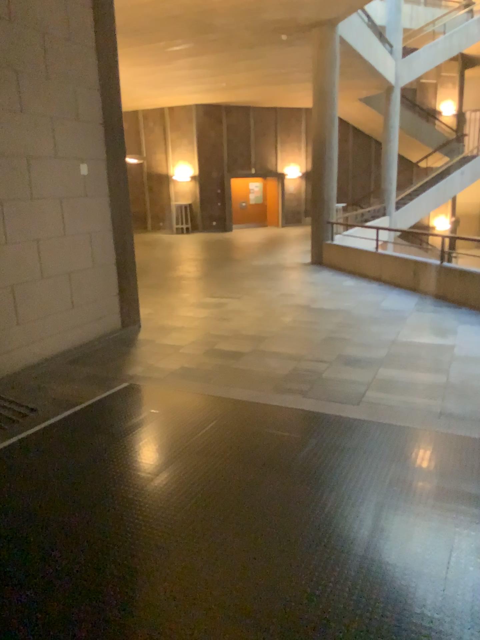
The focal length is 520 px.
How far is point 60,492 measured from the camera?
9.41ft

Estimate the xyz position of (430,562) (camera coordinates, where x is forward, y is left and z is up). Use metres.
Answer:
(2.28, -0.83, -1.09)

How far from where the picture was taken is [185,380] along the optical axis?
4.78 m

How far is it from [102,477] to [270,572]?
4.05ft

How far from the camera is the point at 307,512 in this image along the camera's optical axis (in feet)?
8.71

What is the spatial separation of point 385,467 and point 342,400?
3.79 ft

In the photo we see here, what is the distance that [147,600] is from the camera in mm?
2062

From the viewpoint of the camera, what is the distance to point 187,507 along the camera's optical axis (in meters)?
2.71

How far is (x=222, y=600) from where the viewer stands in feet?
6.74

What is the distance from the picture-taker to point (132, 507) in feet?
8.91

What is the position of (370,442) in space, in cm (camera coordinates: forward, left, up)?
(348, -87, -86)

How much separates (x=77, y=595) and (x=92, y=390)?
8.54ft

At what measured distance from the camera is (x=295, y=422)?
3848mm

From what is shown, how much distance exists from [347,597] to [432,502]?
0.91 meters

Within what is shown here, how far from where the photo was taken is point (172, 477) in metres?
3.03

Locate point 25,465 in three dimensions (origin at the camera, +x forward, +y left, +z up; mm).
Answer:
(3217, 1317, -936)
